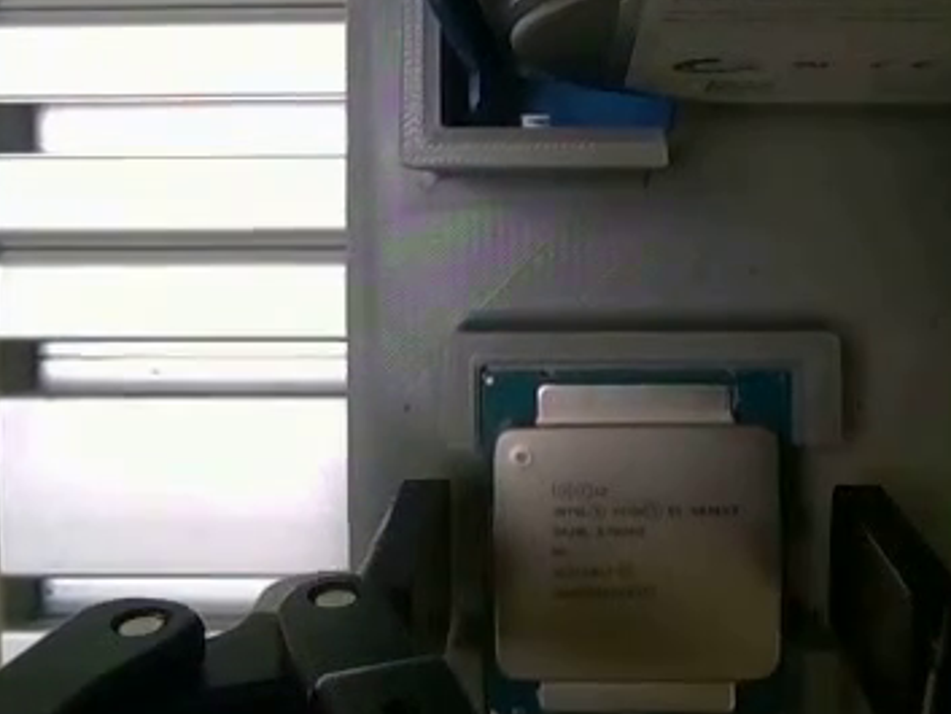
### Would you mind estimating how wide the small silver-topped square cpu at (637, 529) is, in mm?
~41 millimetres

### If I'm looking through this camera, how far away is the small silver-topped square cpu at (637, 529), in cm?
~15.3 centimetres

